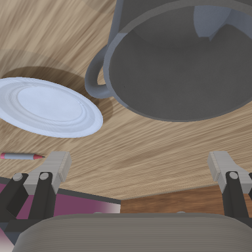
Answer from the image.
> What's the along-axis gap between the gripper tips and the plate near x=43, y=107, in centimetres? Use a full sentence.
The approach-axis offset between the TCP and the plate near x=43, y=107 is 13.7 centimetres.
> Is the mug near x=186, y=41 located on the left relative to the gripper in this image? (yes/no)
No.
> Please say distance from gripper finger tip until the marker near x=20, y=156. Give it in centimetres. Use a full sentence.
The marker near x=20, y=156 is located 40.8 centimetres from the end effector's fingertips.
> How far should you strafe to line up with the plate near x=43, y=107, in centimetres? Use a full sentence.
The sideways correction needed to align the end effector with the plate near x=43, y=107 is 13.7 centimetres to the left.
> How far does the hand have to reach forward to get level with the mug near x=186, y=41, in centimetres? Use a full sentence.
Ignoring sideways offset, the mug near x=186, y=41 is ahead of the fingertips along the gripper's pointing direction by 8.7 centimetres.
